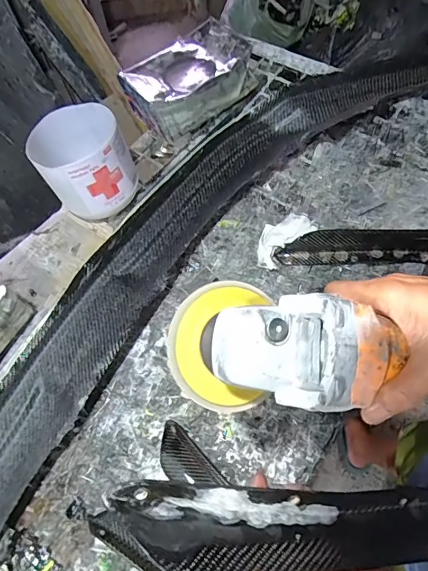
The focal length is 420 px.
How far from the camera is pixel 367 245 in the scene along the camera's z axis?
2.234ft

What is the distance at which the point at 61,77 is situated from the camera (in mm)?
1547

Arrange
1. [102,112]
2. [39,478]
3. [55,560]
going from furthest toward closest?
[102,112] > [39,478] > [55,560]

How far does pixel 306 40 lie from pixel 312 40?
1.19 inches

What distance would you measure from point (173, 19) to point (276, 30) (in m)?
0.994

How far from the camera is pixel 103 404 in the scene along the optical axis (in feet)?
2.070

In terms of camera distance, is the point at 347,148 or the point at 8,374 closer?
the point at 8,374

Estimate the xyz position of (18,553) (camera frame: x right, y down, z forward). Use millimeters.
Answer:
(-249, 342, 546)

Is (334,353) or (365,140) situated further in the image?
(365,140)

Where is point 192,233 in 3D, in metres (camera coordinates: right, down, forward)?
(-0.037, -0.090, 0.726)

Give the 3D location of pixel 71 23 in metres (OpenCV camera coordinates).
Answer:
(-0.520, -0.955, 1.510)

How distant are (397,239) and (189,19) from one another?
92.52 inches

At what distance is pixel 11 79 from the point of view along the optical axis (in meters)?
1.266

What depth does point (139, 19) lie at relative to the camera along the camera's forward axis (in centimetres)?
237.5

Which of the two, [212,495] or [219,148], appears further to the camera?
[219,148]

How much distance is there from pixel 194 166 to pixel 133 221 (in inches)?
6.51

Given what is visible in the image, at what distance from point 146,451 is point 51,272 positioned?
35.7 centimetres

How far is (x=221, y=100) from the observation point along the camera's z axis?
83.8cm

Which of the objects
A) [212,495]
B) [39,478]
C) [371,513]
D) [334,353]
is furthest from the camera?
[39,478]

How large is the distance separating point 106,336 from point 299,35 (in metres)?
1.613

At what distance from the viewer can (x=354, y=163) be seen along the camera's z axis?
0.790m

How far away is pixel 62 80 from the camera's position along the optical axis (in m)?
1.552

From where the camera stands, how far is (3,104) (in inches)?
51.22
